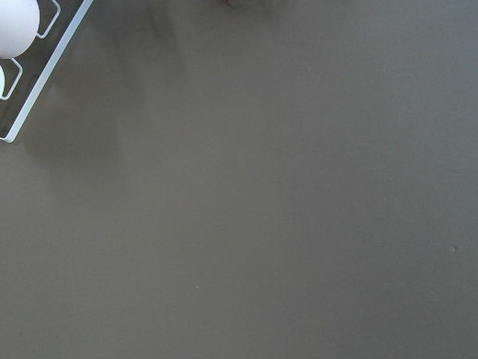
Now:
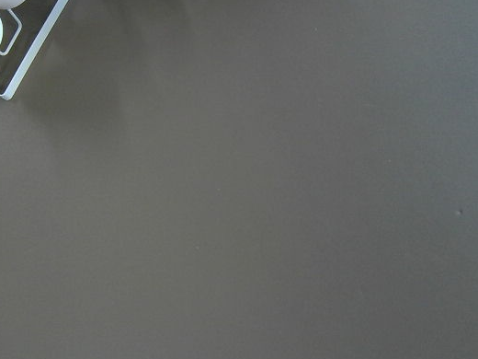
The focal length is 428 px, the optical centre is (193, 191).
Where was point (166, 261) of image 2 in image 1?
[168, 301]
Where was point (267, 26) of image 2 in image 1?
[262, 66]
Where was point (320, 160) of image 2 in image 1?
[316, 198]
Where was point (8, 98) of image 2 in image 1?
[10, 141]
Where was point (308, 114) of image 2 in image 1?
[303, 153]
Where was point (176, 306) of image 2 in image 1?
[179, 346]
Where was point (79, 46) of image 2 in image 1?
[79, 89]
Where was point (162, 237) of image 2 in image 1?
[163, 276]
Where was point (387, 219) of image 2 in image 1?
[384, 256]
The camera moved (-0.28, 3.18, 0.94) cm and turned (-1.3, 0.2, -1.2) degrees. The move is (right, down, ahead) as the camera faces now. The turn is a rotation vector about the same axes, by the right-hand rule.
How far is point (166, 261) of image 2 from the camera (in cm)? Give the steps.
Match in image 1: (168, 301)
Lens distortion: small
Corrected for the turn = (168, 301) rotated by (1.3, -0.2, 1.2) degrees = (164, 290)
Disparity in y = 290 − 261 = 29 px
Pixels from centre = 290 − 191 = 99 px
Depth = (focal length × move down − pixels from centre × move ahead) ÷ disparity = (428 × 3.18 − 99 × 0.94) ÷ 29 = (1361.04 − 93.06) ÷ 29 = 1267.98 ÷ 29 = 43.7 cm
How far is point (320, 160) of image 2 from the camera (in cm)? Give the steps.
Match in image 1: (316, 198)
Lens distortion: small
Corrected for the turn = (316, 198) rotated by (1.3, -0.2, 1.2) degrees = (314, 191)
Disparity in y = 191 − 160 = 31 px
Pixels from centre = 191 − 191 = 0 px
Depth = (focal length × move down − pixels from centre × move ahead) ÷ disparity = (428 × 3.18 − 0 × 0.94) ÷ 31 = (1361.04 − 0) ÷ 31 = 1361.04 ÷ 31 = 43.9 cm
